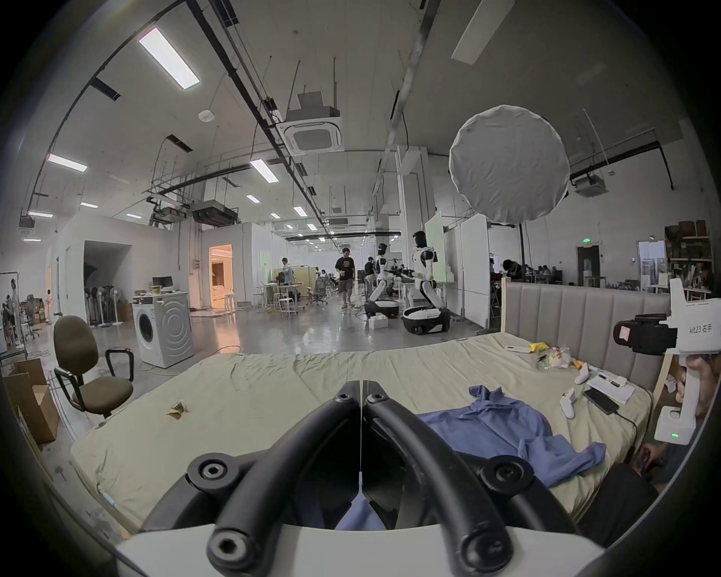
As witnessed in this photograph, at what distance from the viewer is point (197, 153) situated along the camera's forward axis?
2241 millimetres

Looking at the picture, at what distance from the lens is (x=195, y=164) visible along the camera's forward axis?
2413mm
